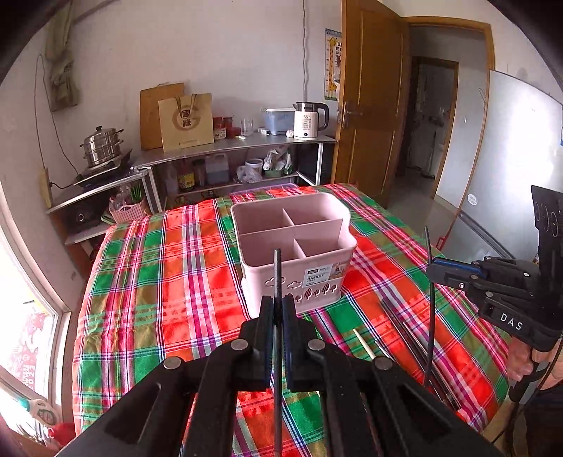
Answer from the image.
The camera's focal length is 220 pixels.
What depth does the camera see point (298, 162) at? In inches, please.
Answer:
62.1 inches
What depth does the camera see point (114, 329) at? In inches, please.
Answer:
9.9 inches
What depth does the camera see point (380, 364) at? In inches, please.
Answer:
2.5 inches
What depth does the camera see point (430, 106) at? In inches, please.
Answer:
94.2 inches
What depth does the camera see point (256, 198) at? In inches, please.
Answer:
23.0 inches
